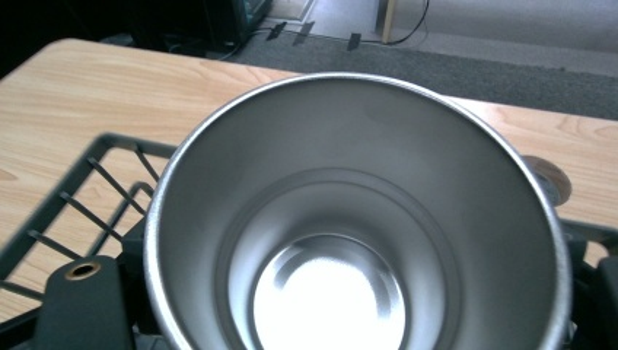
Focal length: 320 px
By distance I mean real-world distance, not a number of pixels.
<question>What distance is there between pixel <602, 41> and pixel <305, 31>?</question>
<answer>1.34 metres</answer>
<question>Pixel <599, 114> — depth?</question>
<answer>1.18 metres</answer>
<question>Has pixel <360, 64> got more than 0.63 metres of space between it and the camera? Reply YES or NO.</question>
<answer>YES</answer>
